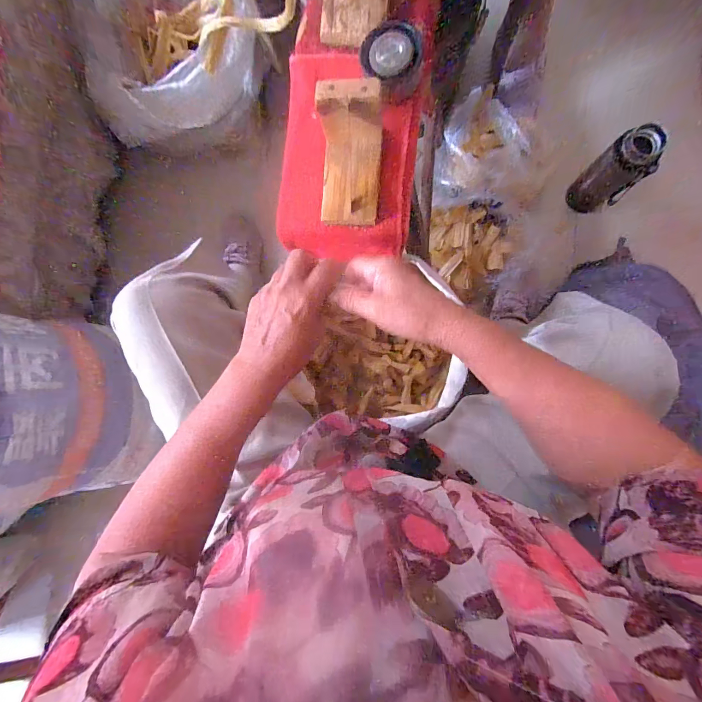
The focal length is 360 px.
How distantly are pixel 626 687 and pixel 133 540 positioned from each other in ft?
1.039

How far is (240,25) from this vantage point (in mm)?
633

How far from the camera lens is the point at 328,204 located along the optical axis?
39.1 cm

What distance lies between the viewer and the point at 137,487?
1.028 ft

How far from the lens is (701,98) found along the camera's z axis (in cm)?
73.9

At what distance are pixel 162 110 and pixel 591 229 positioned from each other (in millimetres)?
884

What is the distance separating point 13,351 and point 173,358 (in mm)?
271

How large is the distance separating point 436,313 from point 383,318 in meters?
0.045

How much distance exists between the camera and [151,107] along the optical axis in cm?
67.9

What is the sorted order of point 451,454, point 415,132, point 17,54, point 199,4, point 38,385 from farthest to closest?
1. point 199,4
2. point 17,54
3. point 38,385
4. point 451,454
5. point 415,132

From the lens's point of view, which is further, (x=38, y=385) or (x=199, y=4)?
(x=199, y=4)

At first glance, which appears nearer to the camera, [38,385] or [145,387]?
[145,387]

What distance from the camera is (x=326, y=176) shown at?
0.393 m

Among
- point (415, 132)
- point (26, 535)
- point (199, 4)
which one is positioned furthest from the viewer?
point (26, 535)

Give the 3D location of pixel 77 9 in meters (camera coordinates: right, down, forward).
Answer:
(-0.490, -0.612, 0.648)

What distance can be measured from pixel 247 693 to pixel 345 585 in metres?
0.065

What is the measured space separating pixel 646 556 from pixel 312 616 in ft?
0.706

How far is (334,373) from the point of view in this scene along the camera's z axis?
0.649m

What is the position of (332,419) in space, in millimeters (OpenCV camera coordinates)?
(-25, 91, 479)

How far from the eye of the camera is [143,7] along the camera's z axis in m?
0.699

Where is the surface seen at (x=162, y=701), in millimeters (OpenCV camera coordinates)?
(-82, 153, 158)

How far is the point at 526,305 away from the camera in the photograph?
0.729 meters
